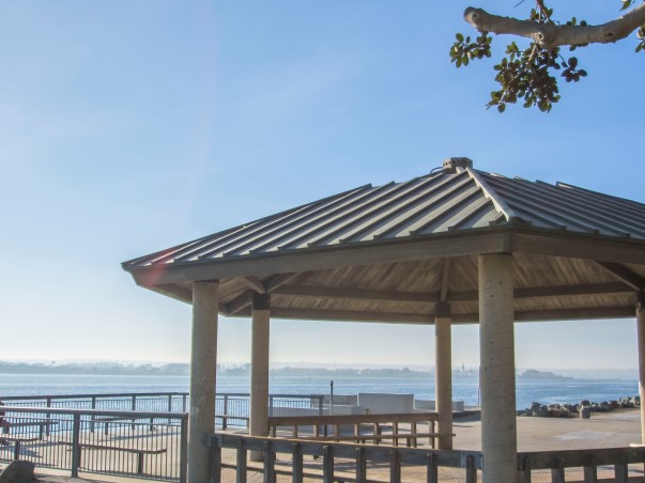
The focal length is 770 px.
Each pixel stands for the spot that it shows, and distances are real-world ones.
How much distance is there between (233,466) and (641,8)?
26.0 ft

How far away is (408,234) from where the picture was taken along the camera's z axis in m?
8.72

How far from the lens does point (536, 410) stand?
32305 mm

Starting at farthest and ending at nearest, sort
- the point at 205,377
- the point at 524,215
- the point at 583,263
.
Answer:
1. the point at 583,263
2. the point at 205,377
3. the point at 524,215

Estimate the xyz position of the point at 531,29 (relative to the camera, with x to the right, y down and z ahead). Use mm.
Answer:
(2074, -2108, 7628)

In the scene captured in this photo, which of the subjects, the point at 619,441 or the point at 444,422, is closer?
the point at 444,422

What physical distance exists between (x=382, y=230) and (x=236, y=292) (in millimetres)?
6547

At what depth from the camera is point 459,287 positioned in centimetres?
1616

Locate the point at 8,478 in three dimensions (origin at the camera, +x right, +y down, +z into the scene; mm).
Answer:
(-5046, 3805, 12280)

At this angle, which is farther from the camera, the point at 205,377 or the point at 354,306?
the point at 354,306

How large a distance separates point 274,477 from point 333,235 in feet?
11.2

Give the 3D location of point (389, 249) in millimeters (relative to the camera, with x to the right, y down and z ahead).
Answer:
(796, 97, 9045)

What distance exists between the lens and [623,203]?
40.8 feet

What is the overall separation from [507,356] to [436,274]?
22.9ft

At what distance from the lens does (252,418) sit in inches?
589

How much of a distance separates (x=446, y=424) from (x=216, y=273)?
23.2 feet

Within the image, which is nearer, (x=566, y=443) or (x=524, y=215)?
(x=524, y=215)

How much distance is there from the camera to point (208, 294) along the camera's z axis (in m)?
11.4

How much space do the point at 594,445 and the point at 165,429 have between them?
32.3ft

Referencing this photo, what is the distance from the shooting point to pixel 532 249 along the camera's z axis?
836 centimetres

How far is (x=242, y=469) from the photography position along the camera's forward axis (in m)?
10.5

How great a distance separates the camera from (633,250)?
8875 millimetres

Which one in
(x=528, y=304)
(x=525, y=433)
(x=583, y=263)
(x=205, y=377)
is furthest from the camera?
(x=525, y=433)
